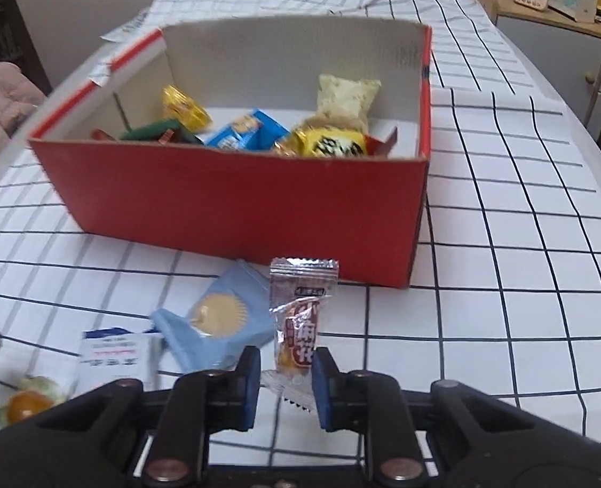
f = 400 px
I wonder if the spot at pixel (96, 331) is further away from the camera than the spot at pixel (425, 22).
No
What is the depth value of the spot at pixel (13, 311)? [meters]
0.274 m
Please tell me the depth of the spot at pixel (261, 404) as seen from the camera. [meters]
0.218 m
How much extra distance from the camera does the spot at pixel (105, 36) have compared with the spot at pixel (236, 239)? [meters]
0.449 m
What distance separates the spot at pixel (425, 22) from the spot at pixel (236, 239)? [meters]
0.576 m
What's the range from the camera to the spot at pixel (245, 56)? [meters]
0.378 m
